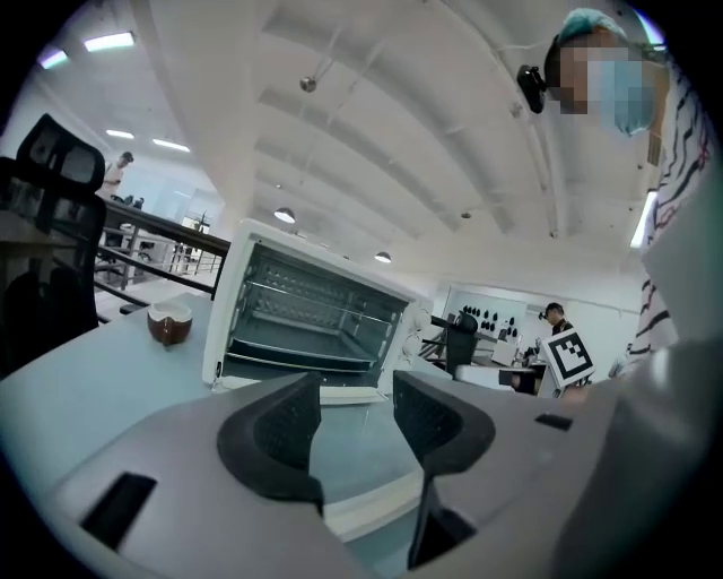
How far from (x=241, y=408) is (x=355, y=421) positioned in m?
0.304

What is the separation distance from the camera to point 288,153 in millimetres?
3005

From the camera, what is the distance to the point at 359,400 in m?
0.313

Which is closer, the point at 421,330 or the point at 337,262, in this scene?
the point at 337,262

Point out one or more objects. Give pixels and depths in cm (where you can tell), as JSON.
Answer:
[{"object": "small brown bowl", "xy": [171, 322]}, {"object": "dark baking tray", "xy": [296, 361], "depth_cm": 31.5}, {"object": "wire rack", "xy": [306, 297]}, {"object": "oven", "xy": [232, 307], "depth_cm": 20.2}]

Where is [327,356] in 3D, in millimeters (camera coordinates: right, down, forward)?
(-68, 139, 342)

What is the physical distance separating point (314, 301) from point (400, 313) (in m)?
0.266

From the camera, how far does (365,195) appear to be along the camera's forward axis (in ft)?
13.142

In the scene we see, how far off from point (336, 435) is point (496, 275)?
15.272ft

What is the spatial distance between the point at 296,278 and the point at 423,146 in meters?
3.287

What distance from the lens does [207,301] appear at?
1.797ft

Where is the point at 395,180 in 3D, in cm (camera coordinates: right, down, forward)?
(78.1, -236.4, 326.0)

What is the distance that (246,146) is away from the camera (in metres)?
2.520

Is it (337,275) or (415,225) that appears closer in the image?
(337,275)

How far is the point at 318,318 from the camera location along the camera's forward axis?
524 millimetres

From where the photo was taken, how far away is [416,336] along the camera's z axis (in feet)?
1.252

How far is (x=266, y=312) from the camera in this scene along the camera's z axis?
1.457 ft

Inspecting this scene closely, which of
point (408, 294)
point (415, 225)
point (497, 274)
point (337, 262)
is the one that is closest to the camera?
point (337, 262)
